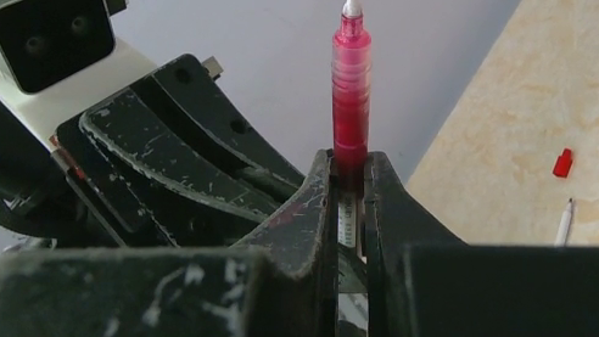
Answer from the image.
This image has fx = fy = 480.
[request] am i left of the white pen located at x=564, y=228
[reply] yes
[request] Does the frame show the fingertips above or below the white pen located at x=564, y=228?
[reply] above
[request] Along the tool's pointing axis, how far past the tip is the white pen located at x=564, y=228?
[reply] about 13.8 cm
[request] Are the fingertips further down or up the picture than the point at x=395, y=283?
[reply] up
